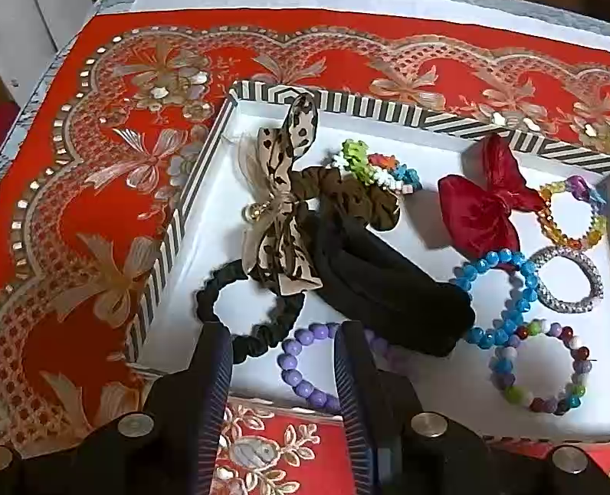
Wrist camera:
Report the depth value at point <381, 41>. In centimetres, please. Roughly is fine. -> Roughly 44 cm from the viewpoint.
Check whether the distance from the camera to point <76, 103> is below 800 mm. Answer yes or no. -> yes
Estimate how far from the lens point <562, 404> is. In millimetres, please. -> About 252 mm.
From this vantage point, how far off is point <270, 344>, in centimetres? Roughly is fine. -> 27 cm or so.
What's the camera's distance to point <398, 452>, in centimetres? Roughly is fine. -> 8 cm, roughly.
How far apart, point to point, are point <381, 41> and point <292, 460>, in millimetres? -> About 390 mm, straight-line.
